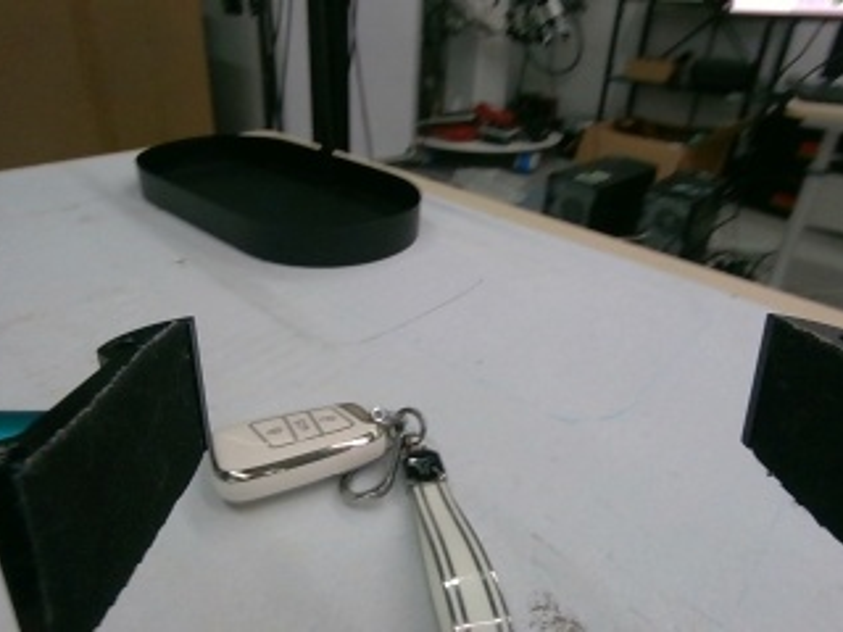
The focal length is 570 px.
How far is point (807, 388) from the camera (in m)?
0.08
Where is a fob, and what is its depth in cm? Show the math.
Position in the image: (275, 454)
Endpoints: (214, 469), (389, 430)
Span in the image = sqrt((389 - 214)**2 + (469 - 430)**2) = 179 px
Real span ~ 6.8 cm
Distance from the camera = focal length * real span / span in the image = 570 * 6.8 / 179 = 21.7 cm
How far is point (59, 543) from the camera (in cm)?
5.8
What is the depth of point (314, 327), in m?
0.33
